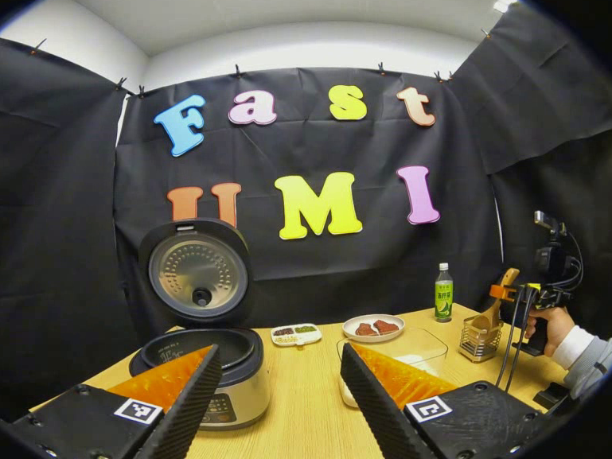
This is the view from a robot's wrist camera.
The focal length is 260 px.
From this vantage point, how far off is the white plate located at column 373, row 328?
1: 40.4 cm 2: 22.9 cm 3: 13.0 cm 4: 71.3 cm
Answer:
4: 71.3 cm
Let me know whether the table located at column 305, row 427 is farther from the camera than 60 cm.
1: Yes 2: No
Answer:
2: No
The spot at pixel column 77, row 195 is how far from the camera?
1: 45.9 cm 2: 103.8 cm 3: 69.0 cm
Answer:
3: 69.0 cm
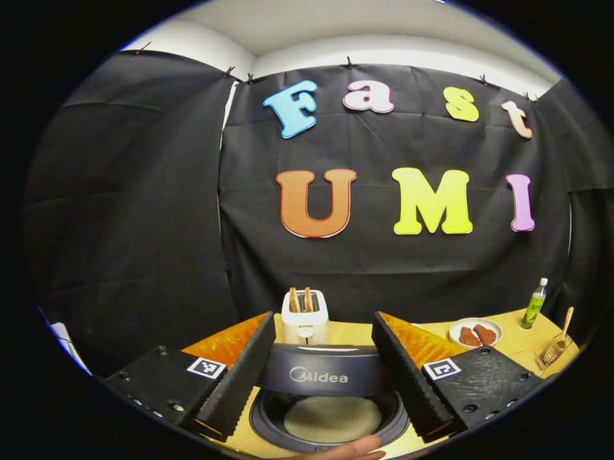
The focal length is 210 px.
From this vantage point, how far off is the spot at pixel column 221, row 356?
1: 12.4 cm 2: 28.6 cm 3: 8.2 cm 4: 18.9 cm
Answer:
3: 8.2 cm
Let me know whether the white toaster located at column 305, row 316 is farther from the camera than 100 cm.
1: Yes 2: No
Answer:
2: No
The plate located at column 475, row 333 is how far from the camera?
1: 125.9 cm 2: 71.0 cm 3: 40.0 cm 4: 22.5 cm
Answer:
3: 40.0 cm
